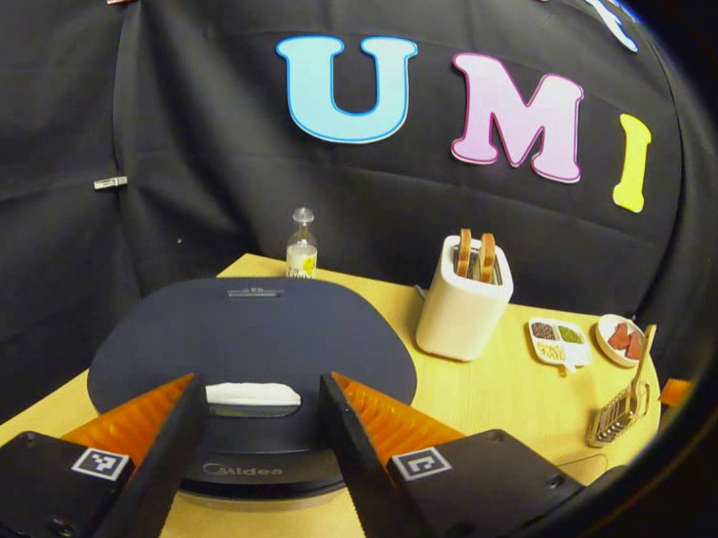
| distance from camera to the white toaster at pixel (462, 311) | 0.474 m |
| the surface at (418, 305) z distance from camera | 0.680 m |
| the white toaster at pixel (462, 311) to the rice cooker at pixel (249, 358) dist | 0.373 m |
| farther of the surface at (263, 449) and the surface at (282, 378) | the surface at (282, 378) |
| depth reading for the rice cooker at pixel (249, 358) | 0.184 m |
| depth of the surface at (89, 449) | 0.051 m |
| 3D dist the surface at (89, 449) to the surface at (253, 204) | 0.748 m |
